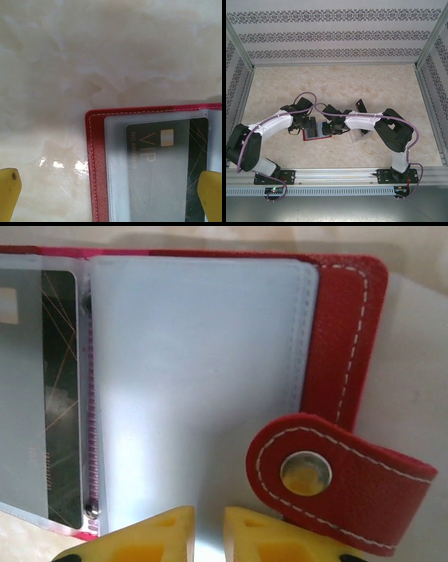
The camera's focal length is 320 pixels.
Query: Is the open wallet near (346, 350) positioned less than 3 centimeters from the arm's fingertips? Yes or no?
Result: No
